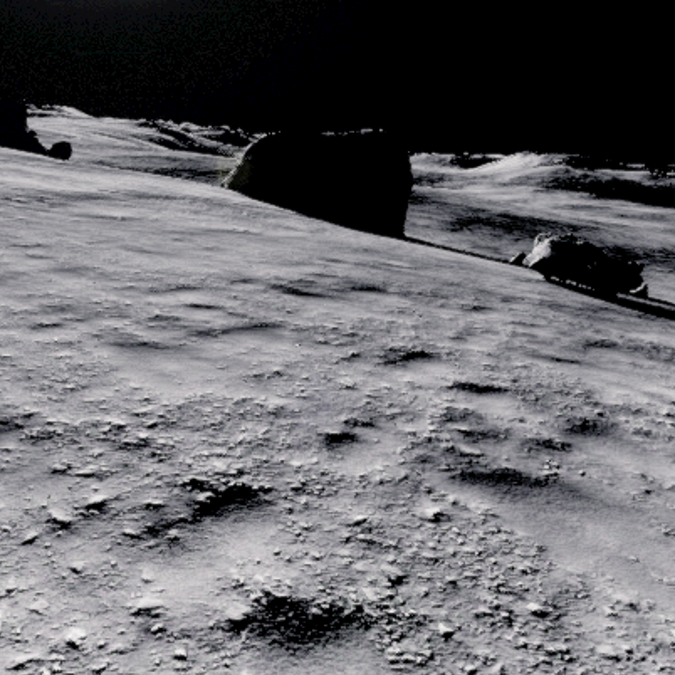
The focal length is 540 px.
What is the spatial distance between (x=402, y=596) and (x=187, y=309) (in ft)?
18.4

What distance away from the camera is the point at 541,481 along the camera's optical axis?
4831 millimetres

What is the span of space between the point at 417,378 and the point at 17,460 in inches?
170

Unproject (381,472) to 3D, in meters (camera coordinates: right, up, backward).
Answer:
(0.32, -1.03, -4.49)

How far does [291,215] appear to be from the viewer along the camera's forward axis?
2365 cm

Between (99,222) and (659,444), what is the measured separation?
13.5m

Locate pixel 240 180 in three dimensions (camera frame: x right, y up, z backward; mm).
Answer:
(-6311, 10245, -33359)

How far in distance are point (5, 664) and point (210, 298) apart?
659cm

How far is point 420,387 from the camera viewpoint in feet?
20.9

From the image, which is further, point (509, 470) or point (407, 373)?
point (407, 373)

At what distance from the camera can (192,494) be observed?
3.80m

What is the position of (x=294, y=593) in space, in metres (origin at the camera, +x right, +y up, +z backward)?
(-0.26, -1.38, -3.15)

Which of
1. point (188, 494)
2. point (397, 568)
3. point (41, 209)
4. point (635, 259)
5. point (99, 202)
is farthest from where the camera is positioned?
point (635, 259)

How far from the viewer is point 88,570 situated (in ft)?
9.89

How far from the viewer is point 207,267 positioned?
10730mm

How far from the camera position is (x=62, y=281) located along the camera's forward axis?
8.39 metres

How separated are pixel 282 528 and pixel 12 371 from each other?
132 inches

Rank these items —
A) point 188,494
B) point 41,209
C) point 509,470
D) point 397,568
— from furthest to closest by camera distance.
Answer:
point 41,209
point 509,470
point 188,494
point 397,568

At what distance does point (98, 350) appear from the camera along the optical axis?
5.96m

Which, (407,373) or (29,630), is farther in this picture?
(407,373)

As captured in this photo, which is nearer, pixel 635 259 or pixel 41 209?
pixel 41 209

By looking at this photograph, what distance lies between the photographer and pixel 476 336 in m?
8.80

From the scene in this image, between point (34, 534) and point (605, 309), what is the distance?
13.0 meters
